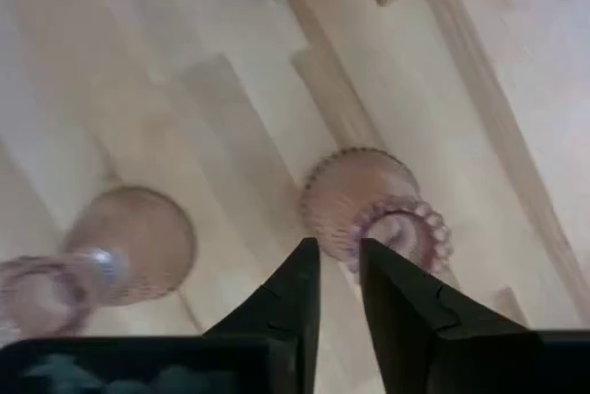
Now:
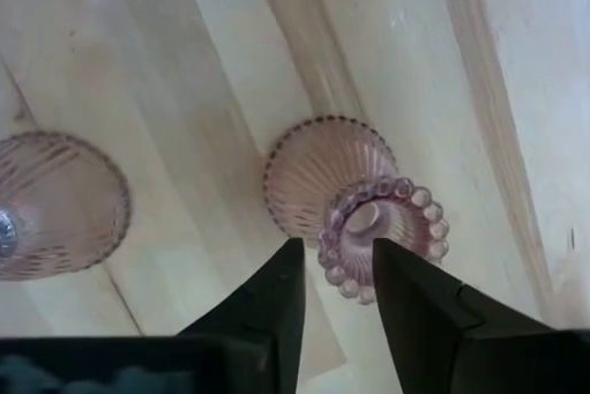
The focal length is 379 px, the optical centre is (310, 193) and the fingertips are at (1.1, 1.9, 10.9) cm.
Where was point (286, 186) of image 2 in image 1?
[321, 212]
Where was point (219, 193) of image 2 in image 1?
[266, 224]
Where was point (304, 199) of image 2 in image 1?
[336, 221]
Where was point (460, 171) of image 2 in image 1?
[477, 184]
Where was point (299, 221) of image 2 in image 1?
[335, 239]
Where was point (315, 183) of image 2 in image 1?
[343, 206]
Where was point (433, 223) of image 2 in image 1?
[435, 229]
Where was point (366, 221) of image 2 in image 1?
[387, 234]
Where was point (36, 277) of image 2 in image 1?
[130, 303]
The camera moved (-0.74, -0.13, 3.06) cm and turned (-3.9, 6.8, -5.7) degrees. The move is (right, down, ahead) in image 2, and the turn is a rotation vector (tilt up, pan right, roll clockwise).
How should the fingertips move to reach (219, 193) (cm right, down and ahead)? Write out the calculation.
In image 1: (266, 224)
Lens distortion: small
Corrected for the turn = (266, 224) rotated by (3.9, -6.8, 5.7) degrees = (218, 192)
Disparity in x = 218 - 219 = -1 px, too small to triangulate
Depth ≈ 18.6 cm
Right of the camera = (x - centre x) · depth / focal length = (219 - 310) · 18.6 / 379 = -4.5 cm
Down from the camera = (y - centre y) · depth / focal length = (193 - 193) · 18.6 / 379 = 0.0 cm
Offset = (right, down, depth) - fingertips = (-4.5, 0.0, 18.6) - (1.1, 1.9, 10.9) = (-5.6, -1.9, 7.7) cm
Between the fingers? no
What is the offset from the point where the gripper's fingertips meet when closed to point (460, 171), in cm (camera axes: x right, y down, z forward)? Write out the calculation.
In image 1: (477, 184)
Lens distortion: small
Corrected for the turn = (477, 184) rotated by (3.9, -6.8, 5.7) degrees = (427, 173)
Disparity in x = 427 - 460 = -33 px
Pixels from centre = 427 - 310 = 117 px
Depth = (focal length · move right - pixels from centre · move ahead) / disparity = (379 · (-0.74) - 117 · 3.06) / (-33) = (-280.46 - 358.02) / (-33) = -638.48 / (-33) = 19.3 cm
Right of the camera = (x - centre x) · depth / focal length = (460 - 310) · 19.3 / 379 = 7.6 cm
Down from the camera = (y - centre y) · depth / focal length = (171 - 193) · 19.3 / 379 = -1.1 cm
Offset = (right, down, depth) - fingertips = (7.6, -1.1, 19.3) - (1.1, 1.9, 10.9) = (6.5, -3.0, 8.4) cm
Between the fingers? no
